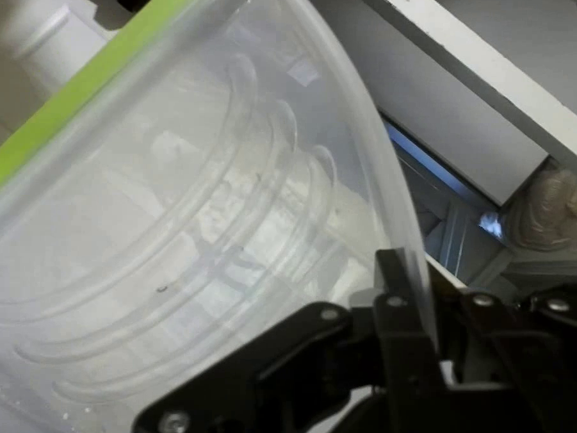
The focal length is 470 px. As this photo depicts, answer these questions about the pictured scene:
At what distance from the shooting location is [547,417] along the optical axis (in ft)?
0.24

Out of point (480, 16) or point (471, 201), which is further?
point (471, 201)

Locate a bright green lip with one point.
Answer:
(45, 127)

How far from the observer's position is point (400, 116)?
7.059 feet

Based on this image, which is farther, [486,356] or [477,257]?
[477,257]

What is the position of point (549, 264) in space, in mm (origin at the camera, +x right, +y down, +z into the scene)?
(1316, 241, 2280)

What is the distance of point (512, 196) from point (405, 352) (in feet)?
7.38

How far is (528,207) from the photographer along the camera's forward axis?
2.07 metres

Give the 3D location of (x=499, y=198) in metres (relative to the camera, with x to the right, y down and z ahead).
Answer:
(0.973, -0.081, 2.103)

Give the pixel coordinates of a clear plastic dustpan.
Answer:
(183,200)

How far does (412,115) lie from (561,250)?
936 millimetres

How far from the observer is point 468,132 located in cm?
207.9

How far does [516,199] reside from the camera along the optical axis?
2.12 metres

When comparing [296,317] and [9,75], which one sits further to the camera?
[9,75]

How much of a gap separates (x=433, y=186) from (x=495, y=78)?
1.72m

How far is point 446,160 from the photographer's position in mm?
2141

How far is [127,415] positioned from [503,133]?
2152mm

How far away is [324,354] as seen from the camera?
0.369 ft

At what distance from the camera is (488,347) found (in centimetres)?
9.7
